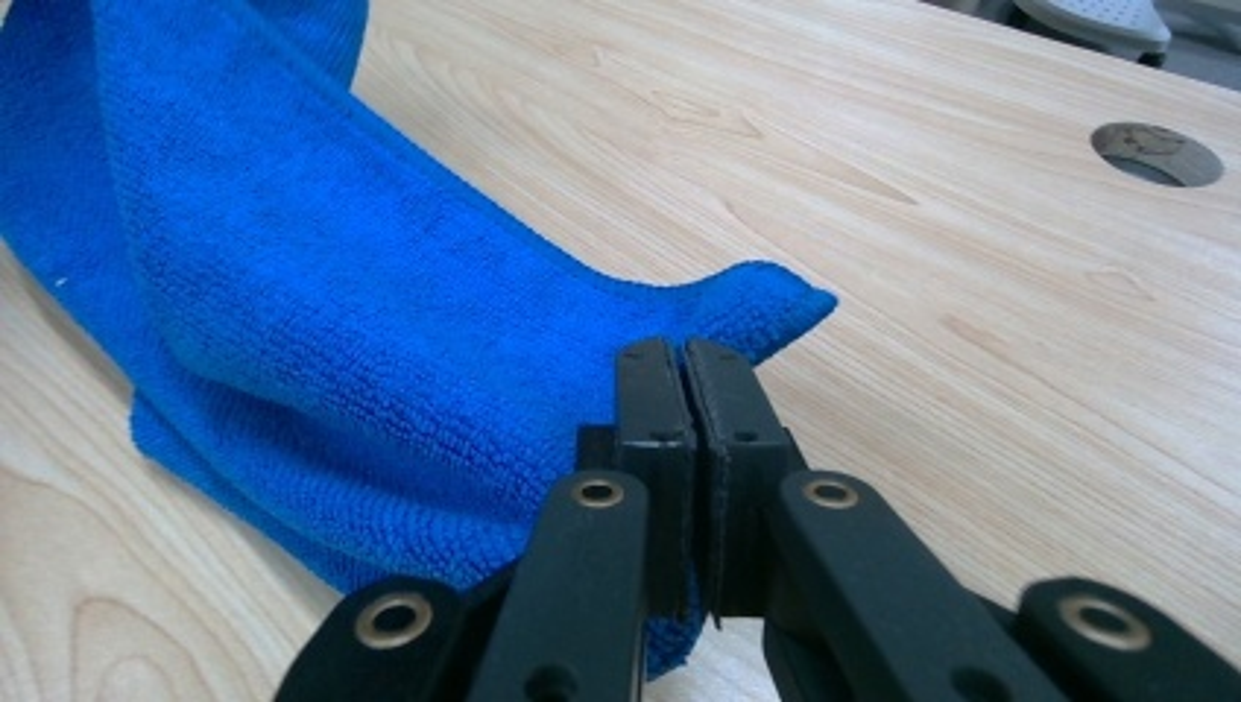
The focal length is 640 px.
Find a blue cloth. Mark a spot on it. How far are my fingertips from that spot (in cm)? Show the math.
Where the fingertips would meet: at (669, 387), depth ≈ 11.2 cm
Blue cloth: at (364, 343), depth ≈ 11.1 cm
Forward = object depth − fingertip depth = 11.1 − 11.2 = -0.1 cm
Right of the fingertips ≈ -5.3 cm
Down from the fingertips ≈ -0.8 cm
Distance = √(forward² + right² + down²) = √((-0.1)² + (-5.3)² + (-0.8)²) = 5.4 cm
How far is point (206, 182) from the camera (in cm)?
13.4
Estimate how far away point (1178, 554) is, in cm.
15.9
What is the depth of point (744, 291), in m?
0.112
